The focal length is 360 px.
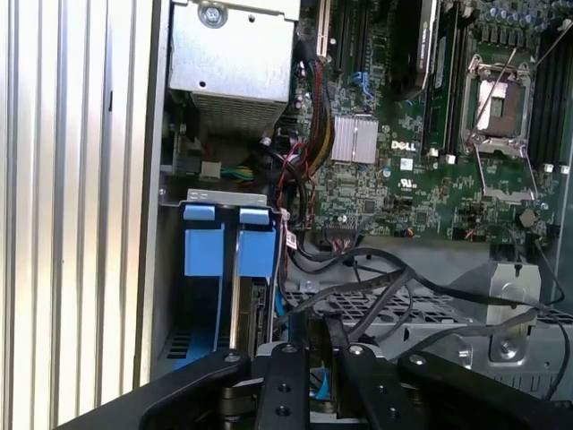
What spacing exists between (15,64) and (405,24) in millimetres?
344

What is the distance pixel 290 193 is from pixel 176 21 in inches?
6.17

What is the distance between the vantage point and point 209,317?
0.317m

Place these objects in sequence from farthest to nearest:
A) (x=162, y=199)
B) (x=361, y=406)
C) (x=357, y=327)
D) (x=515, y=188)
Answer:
(x=515, y=188) > (x=357, y=327) > (x=162, y=199) > (x=361, y=406)

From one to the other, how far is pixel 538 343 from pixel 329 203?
0.717 ft

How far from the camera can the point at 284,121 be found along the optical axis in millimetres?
326

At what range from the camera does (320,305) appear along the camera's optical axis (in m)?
0.321

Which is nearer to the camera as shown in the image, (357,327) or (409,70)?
(357,327)

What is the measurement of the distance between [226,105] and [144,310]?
12.1cm

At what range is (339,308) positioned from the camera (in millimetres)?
309

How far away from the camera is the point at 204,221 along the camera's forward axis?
19.8 cm

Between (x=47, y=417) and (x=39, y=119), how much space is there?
280 mm

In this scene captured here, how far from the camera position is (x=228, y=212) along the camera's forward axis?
206 millimetres

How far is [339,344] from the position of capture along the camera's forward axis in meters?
0.116

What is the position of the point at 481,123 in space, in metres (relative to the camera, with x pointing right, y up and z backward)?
(0.201, 0.099, -0.361)

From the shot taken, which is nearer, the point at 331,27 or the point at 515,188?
the point at 331,27

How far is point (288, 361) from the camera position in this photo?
0.102 meters

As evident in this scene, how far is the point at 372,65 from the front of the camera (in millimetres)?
339

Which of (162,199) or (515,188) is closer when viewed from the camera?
(162,199)

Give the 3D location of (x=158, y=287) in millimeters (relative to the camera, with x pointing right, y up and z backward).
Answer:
(-75, -40, -209)

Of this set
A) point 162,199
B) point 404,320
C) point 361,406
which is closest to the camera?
point 361,406

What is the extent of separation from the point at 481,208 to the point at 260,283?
271mm

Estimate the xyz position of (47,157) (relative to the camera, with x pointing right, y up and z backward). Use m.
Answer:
(-0.217, 0.057, -0.319)
